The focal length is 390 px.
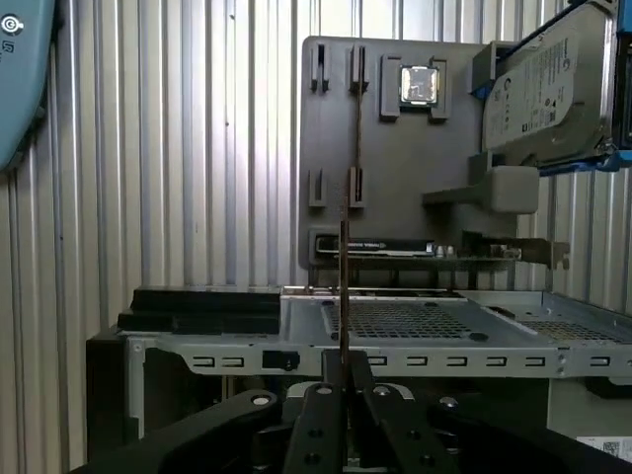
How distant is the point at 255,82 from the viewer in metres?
0.360

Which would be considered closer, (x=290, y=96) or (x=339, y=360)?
(x=339, y=360)

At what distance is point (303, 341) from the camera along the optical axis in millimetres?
211

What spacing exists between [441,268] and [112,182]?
1.054 feet

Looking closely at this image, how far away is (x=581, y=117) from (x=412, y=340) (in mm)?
175

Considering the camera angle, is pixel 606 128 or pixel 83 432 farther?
pixel 83 432

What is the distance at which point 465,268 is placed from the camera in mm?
381

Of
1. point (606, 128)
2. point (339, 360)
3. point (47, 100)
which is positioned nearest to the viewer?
point (339, 360)

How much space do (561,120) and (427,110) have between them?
0.126m

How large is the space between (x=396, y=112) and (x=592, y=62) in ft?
0.494

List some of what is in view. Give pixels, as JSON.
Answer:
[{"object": "ram", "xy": [342, 285]}]

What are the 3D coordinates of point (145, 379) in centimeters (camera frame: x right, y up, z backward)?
(-9.3, -7.5, -20.9)

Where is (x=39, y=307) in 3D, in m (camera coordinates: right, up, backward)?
(-0.259, -0.062, -0.361)

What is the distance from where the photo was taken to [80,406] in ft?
1.205

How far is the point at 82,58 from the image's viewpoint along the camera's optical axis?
35.0 cm

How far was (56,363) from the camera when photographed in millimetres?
364

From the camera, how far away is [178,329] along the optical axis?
21.5cm

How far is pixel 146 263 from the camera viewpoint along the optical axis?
36.3cm
